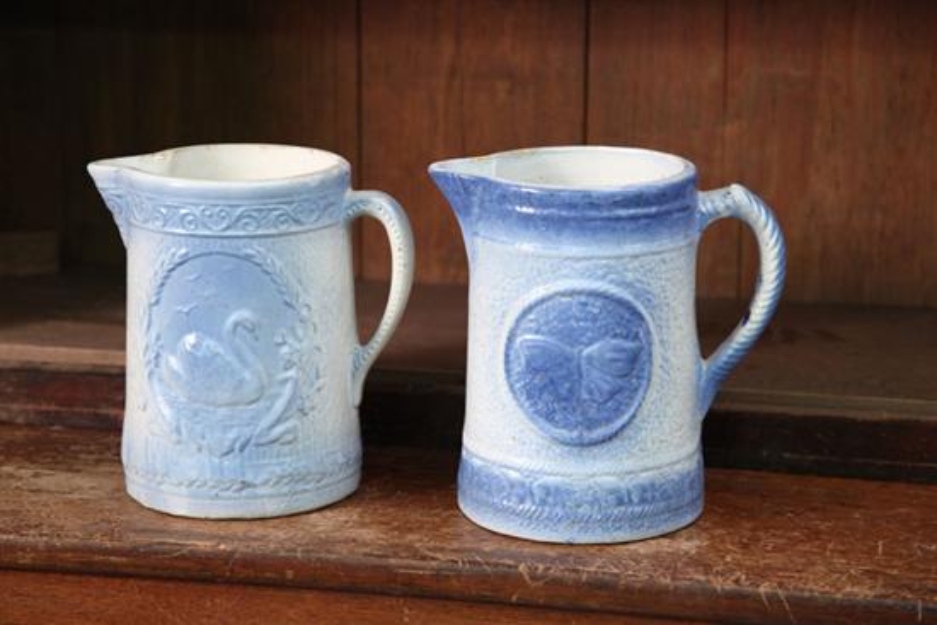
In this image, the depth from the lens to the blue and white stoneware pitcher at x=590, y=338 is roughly 164.1 centimetres.
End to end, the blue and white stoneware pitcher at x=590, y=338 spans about 22.0 centimetres.
